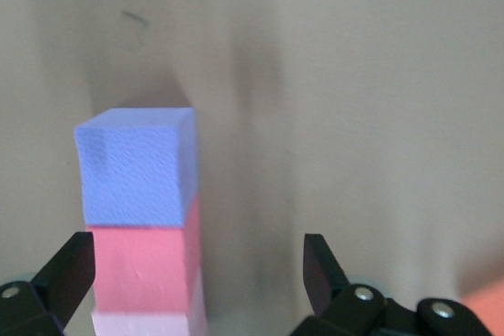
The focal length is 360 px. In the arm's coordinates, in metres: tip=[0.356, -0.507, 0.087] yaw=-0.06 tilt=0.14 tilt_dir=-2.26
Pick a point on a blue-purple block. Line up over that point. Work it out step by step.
Blue-purple block: at (136, 151)
Spot straight below the gripper: (218, 177)
Offset right in the picture ~ -0.039 m
Offset up in the picture ~ 0.038 m
Picture right, in the arm's axes = (cos(yaw), sin(yaw)) = (cos(-0.06), sin(-0.06)) = (0.998, -0.060)
Picture up, in the arm's axes = (-sin(yaw), cos(yaw)) = (0.060, 0.998)
Move = offset right * picture right + offset up * picture up = -0.039 * (0.998, -0.060) + 0.038 * (0.060, 0.998) = (-0.037, 0.040) m
New position = tip + move = (0.356, -0.507) + (-0.037, 0.040) = (0.319, -0.467) m
Distance to move = sqrt((-0.037)**2 + 0.040**2) = 0.054 m
Already lined up (within 0.02 m)? 0.054 >= 0.02, so no
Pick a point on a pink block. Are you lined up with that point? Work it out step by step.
Pink block: at (148, 266)
Spot straight below the gripper: (218, 177)
Offset right in the picture ~ -0.039 m
Offset up in the picture ~ -0.036 m
Picture right, in the arm's axes = (cos(yaw), sin(yaw)) = (cos(-0.06), sin(-0.06)) = (0.998, -0.060)
Picture up, in the arm's axes = (-sin(yaw), cos(yaw)) = (0.060, 0.998)
Move = offset right * picture right + offset up * picture up = -0.039 * (0.998, -0.060) + (-0.036) * (0.060, 0.998) = (-0.041, -0.034) m
New position = tip + move = (0.356, -0.507) + (-0.041, -0.034) = (0.315, -0.541) m
Distance to move = sqrt((-0.041)**2 + (-0.034)**2) = 0.053 m
Lined up (within 0.02 m)? 0.053 >= 0.02, so no
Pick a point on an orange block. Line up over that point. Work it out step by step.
Orange block: at (490, 303)
Spot straight below the gripper: (218, 177)
Offset right in the picture ~ 0.201 m
Offset up in the picture ~ -0.097 m
Picture right, in the arm's axes = (cos(yaw), sin(yaw)) = (cos(-0.06), sin(-0.06)) = (0.998, -0.060)
Picture up, in the arm's axes = (-sin(yaw), cos(yaw)) = (0.060, 0.998)
Move = offset right * picture right + offset up * picture up = 0.201 * (0.998, -0.060) + (-0.097) * (0.060, 0.998) = (0.195, -0.109) m
New position = tip + move = (0.356, -0.507) + (0.195, -0.109) = (0.551, -0.616) m
Distance to move = sqrt(0.195**2 + (-0.109)**2) = 0.223 m
Already lined up (within 0.02 m)? 0.223 >= 0.02, so no
